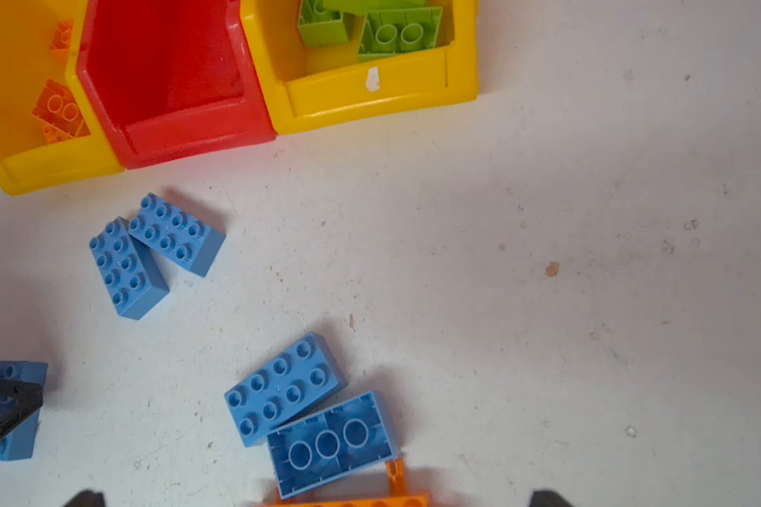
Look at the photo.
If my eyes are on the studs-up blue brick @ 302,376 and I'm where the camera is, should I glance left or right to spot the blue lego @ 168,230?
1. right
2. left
2. left
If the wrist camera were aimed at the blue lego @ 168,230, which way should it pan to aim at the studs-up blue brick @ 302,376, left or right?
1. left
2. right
2. right
